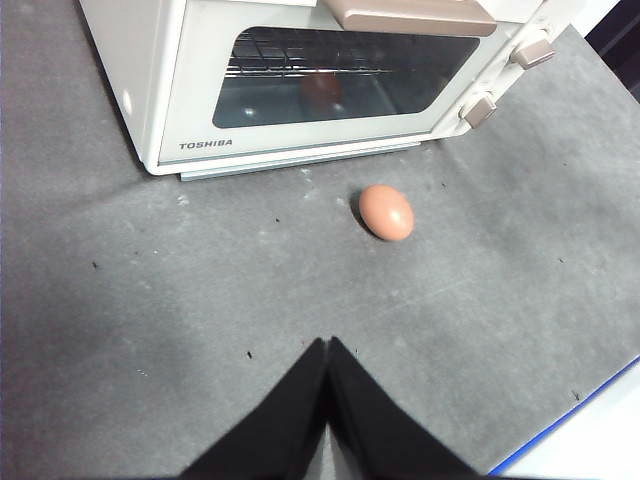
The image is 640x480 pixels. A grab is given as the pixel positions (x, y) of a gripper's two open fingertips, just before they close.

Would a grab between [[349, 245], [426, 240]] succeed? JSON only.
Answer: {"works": false, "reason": "slips"}

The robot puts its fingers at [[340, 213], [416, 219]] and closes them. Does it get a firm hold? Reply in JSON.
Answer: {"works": true}

